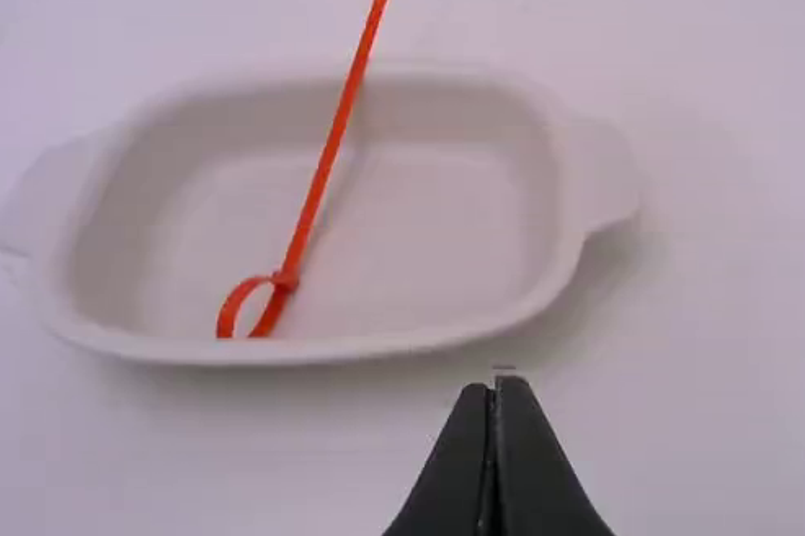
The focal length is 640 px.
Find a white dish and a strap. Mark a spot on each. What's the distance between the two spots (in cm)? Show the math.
White dish: pixel (469, 190), depth ~ 29.1 cm
Strap: pixel (284, 280), depth ~ 25.6 cm
Gap in the image plane ~ 8.1 cm
Depth gap = 29.1 - 25.6 = 3.5 cm
Straight-line distance = sqrt(gap in the image plane**2 + depth gap**2) = sqrt(8.1**2 + 3.5**2) = 8.8 cm
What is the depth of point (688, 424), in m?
0.218
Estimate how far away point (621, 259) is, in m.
0.265
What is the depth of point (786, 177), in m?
0.296
